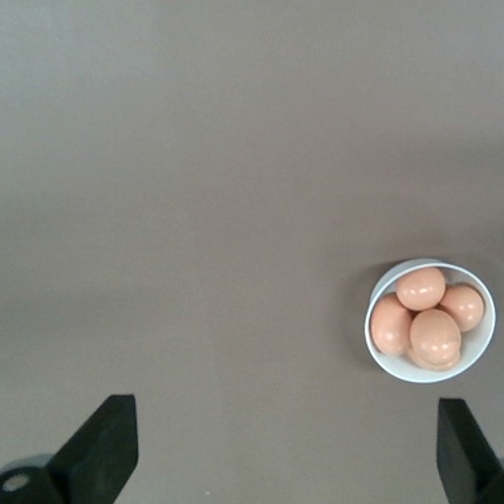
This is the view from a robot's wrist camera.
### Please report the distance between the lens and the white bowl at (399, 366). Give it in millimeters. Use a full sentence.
The white bowl at (399, 366) lies at roughly 468 mm from the camera.

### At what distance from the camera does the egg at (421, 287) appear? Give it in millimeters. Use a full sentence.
In this image, the depth of the egg at (421, 287) is roughly 440 mm.

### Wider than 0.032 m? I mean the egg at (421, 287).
Yes.

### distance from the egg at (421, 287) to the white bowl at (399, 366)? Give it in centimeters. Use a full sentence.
The egg at (421, 287) and the white bowl at (399, 366) sit about 8 cm from each other.

